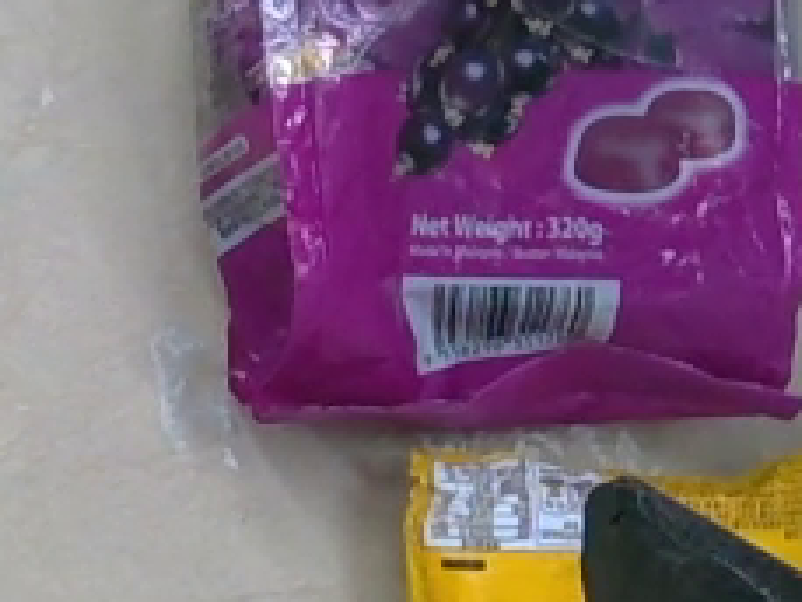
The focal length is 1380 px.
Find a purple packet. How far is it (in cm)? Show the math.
Location: (506, 166)
Edge pixels: (216, 68), (794, 58)
Apparent span = √((794 − 216)² + (68 − 58)²) = 578 px
True span ≈ 12.8 cm
Depth = focal length × true span ÷ apparent span = 1380 × 12.8 ÷ 578 = 30.6 cm
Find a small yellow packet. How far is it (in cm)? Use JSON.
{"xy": [495, 516], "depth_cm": 31.3}
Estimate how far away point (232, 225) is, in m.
0.315
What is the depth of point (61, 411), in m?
0.329
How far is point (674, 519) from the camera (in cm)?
12.8
